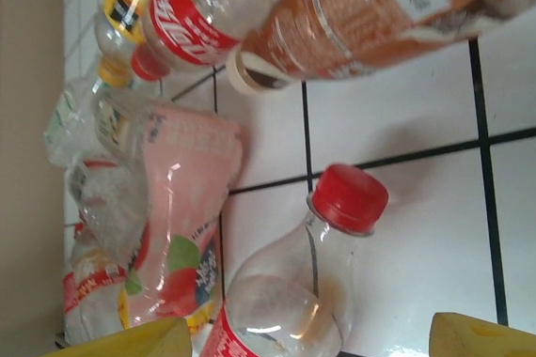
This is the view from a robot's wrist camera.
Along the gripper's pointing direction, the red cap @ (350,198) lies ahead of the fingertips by 6 centimetres.
